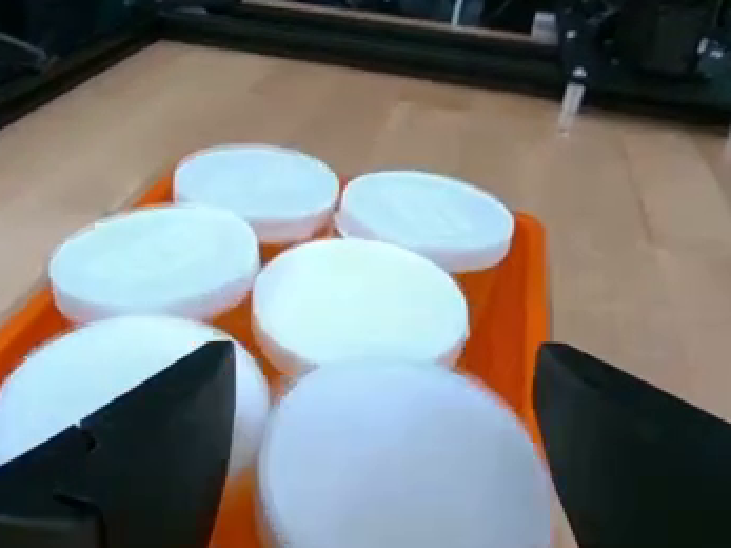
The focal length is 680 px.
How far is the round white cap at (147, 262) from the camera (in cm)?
15.5
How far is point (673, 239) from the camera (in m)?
0.32
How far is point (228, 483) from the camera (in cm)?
11.4
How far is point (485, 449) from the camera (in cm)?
11.2
